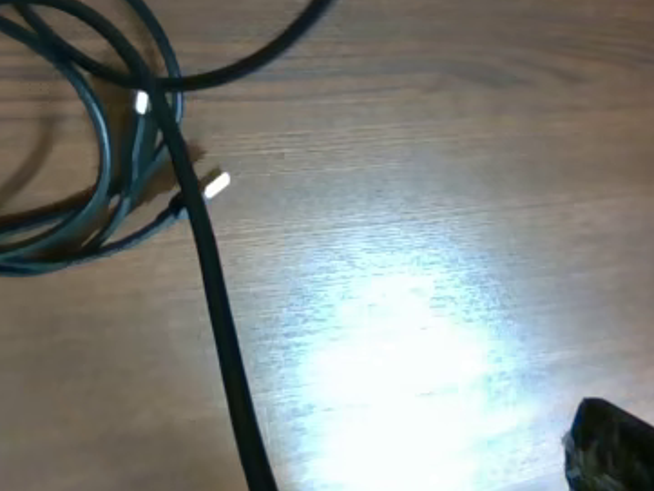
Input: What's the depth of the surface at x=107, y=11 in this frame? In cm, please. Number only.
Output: 25.8
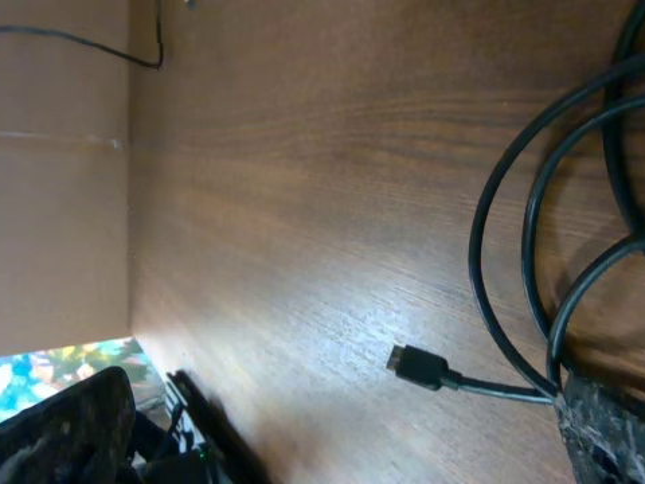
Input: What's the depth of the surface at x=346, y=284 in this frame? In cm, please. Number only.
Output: 31.7
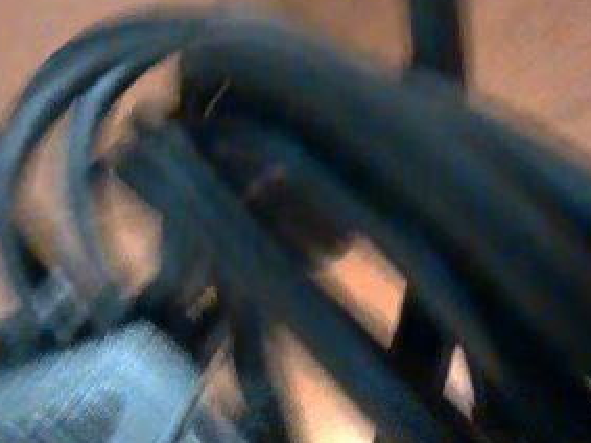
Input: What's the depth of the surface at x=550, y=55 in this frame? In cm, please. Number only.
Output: 28.2
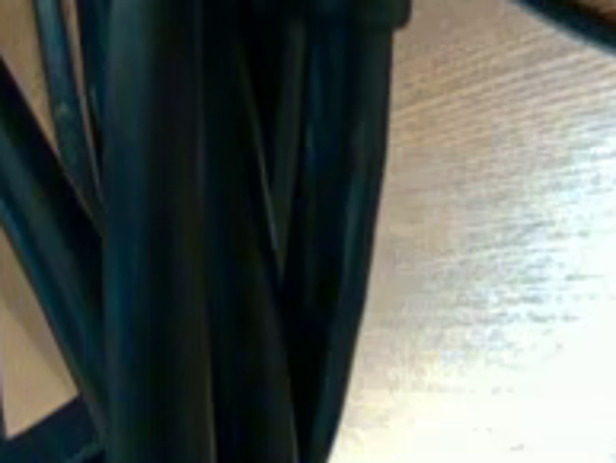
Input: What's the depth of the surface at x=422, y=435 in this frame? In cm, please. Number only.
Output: 39.6
